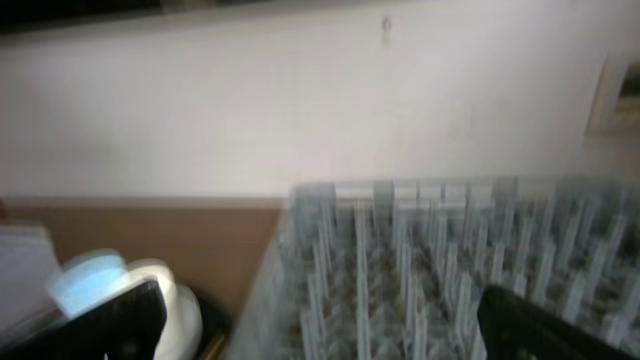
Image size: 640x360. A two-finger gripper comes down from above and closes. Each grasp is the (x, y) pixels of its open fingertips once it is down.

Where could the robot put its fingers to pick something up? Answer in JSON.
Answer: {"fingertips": [[442, 287], [486, 309]]}

